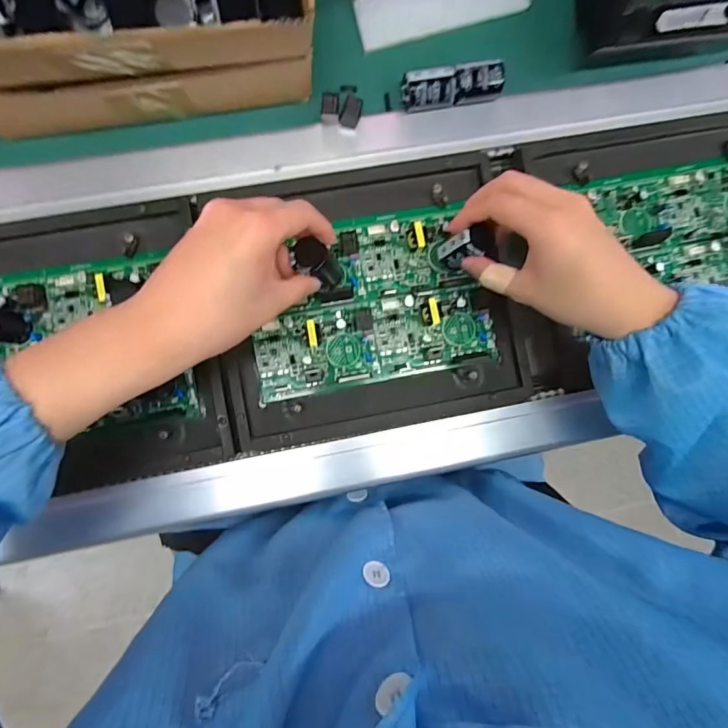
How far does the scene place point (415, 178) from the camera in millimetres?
407

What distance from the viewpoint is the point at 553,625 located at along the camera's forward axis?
0.23 metres

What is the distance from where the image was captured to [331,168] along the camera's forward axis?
1.323ft

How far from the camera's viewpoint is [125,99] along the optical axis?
334 millimetres

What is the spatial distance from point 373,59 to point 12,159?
1.106 ft

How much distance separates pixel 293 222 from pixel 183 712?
277 millimetres

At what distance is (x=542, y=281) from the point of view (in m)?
0.31

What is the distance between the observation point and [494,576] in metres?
0.29

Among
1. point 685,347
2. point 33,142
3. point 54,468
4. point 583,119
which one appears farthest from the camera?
point 583,119

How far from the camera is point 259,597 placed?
0.971ft

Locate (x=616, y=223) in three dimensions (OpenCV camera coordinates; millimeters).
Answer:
(241, -134, 422)

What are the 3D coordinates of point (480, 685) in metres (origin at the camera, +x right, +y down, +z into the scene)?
(0.053, 0.147, 0.196)

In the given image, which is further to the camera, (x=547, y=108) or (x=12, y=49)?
(x=547, y=108)

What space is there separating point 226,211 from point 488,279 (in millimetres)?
197

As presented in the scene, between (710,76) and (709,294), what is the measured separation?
11.62 inches

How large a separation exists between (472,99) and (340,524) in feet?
1.30

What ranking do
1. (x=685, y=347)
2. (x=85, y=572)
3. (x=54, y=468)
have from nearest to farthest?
(x=54, y=468) → (x=685, y=347) → (x=85, y=572)

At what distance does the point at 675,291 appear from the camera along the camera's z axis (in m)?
0.30

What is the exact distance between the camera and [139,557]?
1112 millimetres

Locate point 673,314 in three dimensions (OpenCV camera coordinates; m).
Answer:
(0.199, -0.032, 0.283)

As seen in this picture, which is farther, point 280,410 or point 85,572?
point 85,572
